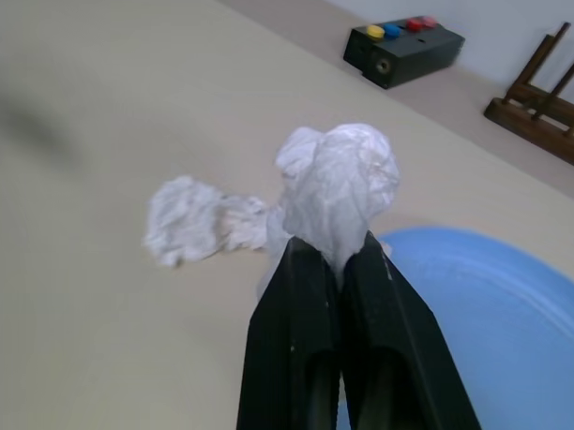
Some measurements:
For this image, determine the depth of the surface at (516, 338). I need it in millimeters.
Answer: 218
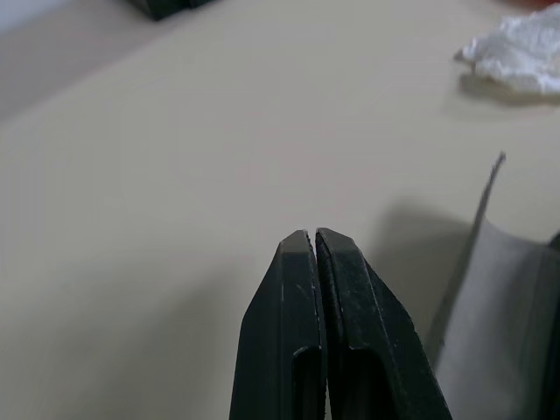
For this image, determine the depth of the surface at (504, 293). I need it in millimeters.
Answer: 149
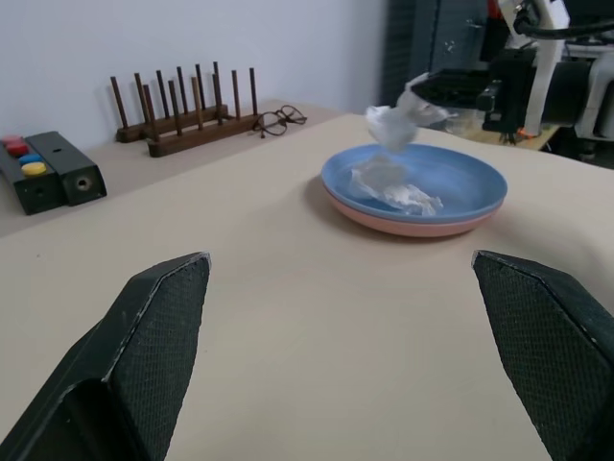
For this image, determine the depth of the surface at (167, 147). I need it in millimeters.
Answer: 548
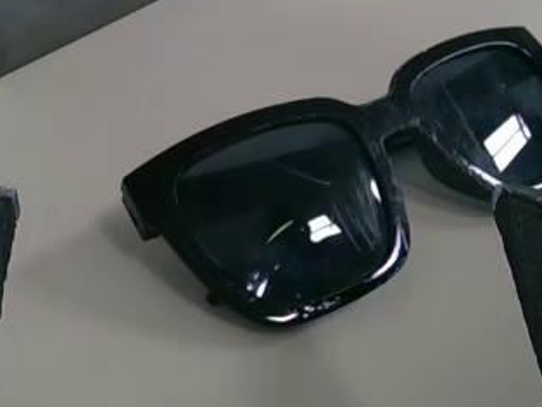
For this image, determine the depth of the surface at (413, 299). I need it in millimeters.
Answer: 166
